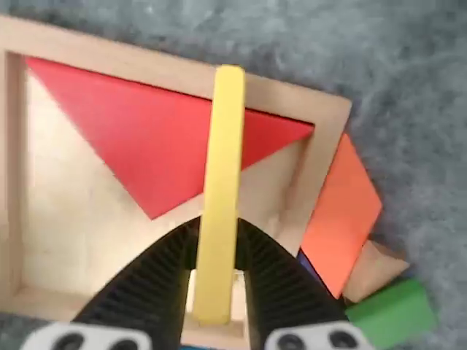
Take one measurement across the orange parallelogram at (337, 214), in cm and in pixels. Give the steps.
Real size ≈ 2.3 cm
Edges: (316, 206), (371, 227)
Apparent size = √((371 - 316)² + (227 - 206)²) = 59 px
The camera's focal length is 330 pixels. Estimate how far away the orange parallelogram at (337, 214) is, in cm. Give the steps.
Depth = focal length × real size / apparent size = 330 × 2.3 / 59 = 12.9 cm
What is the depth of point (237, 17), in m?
0.108
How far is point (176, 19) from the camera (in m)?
0.109
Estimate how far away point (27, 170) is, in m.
0.130
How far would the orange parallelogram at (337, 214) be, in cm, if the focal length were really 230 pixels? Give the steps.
Depth = focal length × real size / apparent size = 230 × 2.3 / 59 = 9.0 cm
